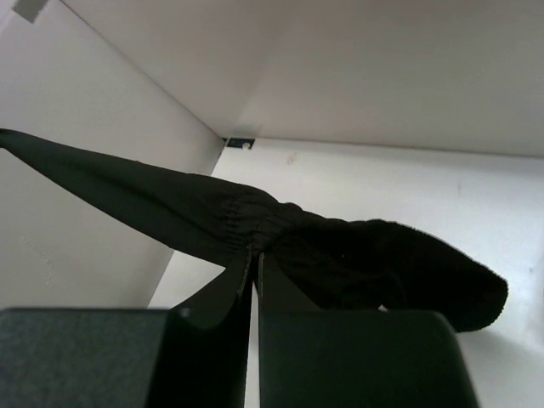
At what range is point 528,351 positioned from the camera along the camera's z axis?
434 mm

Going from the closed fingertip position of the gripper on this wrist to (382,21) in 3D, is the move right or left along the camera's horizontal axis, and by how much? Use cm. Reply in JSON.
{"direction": "right", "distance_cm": 13.8}

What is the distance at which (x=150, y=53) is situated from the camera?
713 millimetres

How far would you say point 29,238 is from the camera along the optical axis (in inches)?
28.65

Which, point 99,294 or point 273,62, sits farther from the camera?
point 99,294

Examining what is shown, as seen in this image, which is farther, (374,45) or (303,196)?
(303,196)

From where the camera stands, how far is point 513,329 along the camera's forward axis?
1.480 feet

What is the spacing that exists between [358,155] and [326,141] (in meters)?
0.095

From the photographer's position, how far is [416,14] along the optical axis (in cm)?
36.4

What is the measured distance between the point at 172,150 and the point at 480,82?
2.494 feet

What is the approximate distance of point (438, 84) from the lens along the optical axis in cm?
45.4

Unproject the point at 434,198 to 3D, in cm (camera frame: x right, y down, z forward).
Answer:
(28.5, -1.9, 58.1)

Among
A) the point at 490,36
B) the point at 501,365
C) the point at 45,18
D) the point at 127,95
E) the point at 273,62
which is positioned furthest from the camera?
the point at 127,95

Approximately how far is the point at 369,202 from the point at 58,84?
702 mm

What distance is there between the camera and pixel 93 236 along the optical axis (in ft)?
2.721

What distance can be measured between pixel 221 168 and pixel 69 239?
42.5 centimetres

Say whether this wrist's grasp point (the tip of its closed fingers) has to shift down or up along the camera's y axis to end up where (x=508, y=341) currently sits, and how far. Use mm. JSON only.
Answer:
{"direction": "down", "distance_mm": 164}

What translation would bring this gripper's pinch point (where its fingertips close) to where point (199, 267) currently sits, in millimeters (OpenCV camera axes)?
(-181, 132, 703)

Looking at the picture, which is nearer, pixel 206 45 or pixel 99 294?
pixel 206 45

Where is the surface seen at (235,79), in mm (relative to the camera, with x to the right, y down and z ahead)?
(-73, -261, 669)

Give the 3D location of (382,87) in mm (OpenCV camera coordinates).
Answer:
(169, -187, 510)

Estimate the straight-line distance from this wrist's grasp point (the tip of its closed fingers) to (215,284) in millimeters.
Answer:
56

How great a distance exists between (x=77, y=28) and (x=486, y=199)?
874mm

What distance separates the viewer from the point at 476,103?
45.8cm

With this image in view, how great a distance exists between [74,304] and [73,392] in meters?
0.957

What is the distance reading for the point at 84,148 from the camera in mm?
775

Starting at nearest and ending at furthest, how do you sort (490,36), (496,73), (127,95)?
(490,36)
(496,73)
(127,95)
